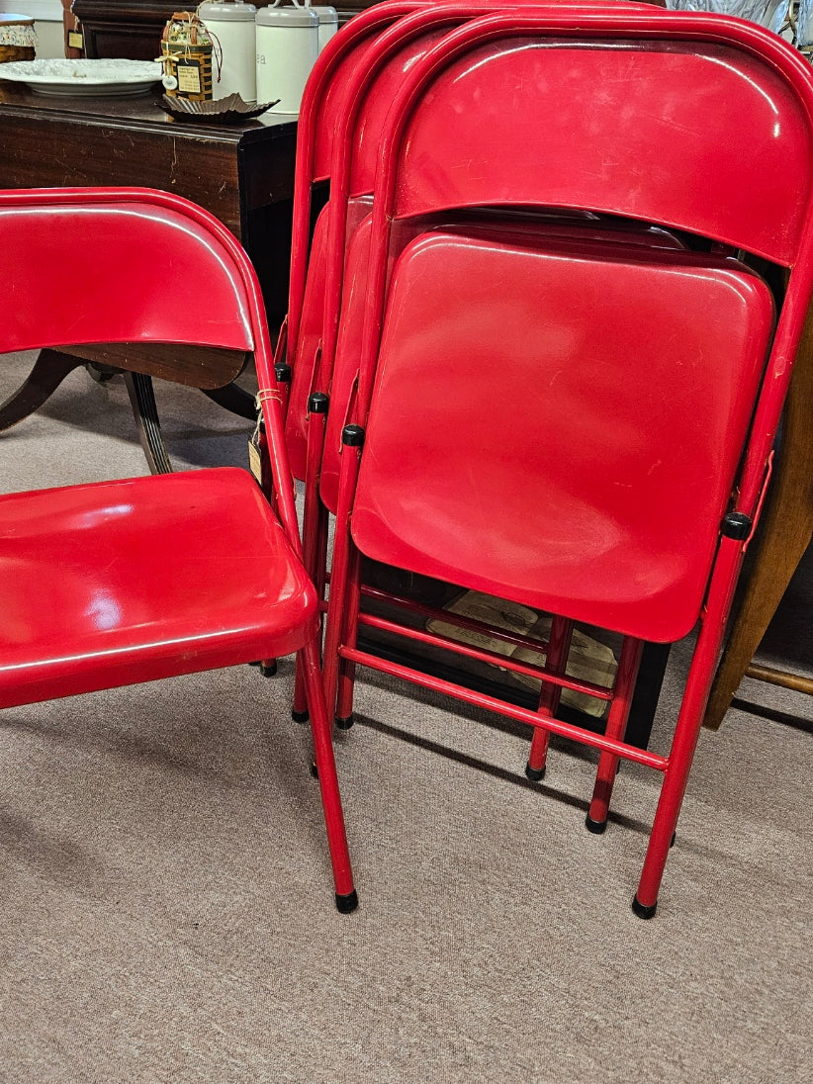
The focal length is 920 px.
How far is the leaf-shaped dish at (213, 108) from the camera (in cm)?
158.4
